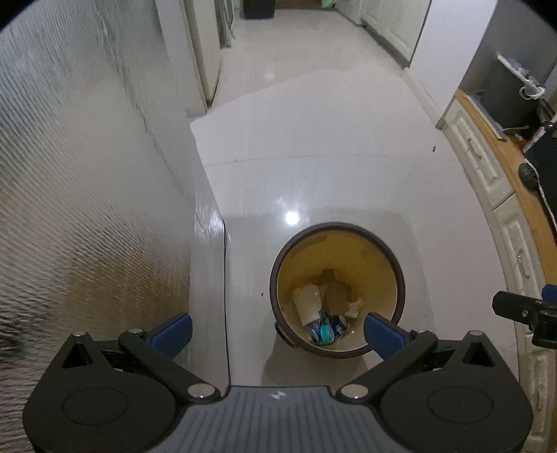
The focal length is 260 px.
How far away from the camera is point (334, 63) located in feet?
3.732

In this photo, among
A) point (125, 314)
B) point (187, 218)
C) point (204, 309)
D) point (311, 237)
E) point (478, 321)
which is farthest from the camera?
point (478, 321)

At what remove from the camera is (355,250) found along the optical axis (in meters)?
0.535

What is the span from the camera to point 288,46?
1.216 m

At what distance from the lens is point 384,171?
85.3 centimetres

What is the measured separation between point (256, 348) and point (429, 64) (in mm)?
1447

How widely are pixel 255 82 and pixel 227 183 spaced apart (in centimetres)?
63.4

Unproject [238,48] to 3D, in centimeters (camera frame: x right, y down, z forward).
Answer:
(-23.7, -125.8, 120.7)

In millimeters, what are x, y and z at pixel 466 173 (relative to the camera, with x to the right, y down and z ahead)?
(814, -350, 866)

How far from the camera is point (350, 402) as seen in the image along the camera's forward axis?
57 millimetres

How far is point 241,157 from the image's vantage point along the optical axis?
0.867m

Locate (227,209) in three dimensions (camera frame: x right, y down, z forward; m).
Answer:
(-0.156, -0.139, 0.792)

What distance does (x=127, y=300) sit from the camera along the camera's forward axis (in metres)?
0.181

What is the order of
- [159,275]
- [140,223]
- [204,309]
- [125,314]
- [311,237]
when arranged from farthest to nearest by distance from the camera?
1. [311,237]
2. [204,309]
3. [159,275]
4. [140,223]
5. [125,314]

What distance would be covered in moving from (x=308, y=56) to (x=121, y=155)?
4.838 ft

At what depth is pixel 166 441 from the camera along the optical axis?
0.040 metres

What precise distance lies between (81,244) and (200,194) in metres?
0.325

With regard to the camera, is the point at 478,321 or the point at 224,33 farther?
the point at 224,33

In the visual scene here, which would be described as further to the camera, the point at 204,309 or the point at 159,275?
the point at 204,309

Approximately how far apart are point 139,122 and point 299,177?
0.682 metres

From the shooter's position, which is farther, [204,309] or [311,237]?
[311,237]

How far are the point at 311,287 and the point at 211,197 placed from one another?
12.99 inches

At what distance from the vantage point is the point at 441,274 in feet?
2.354
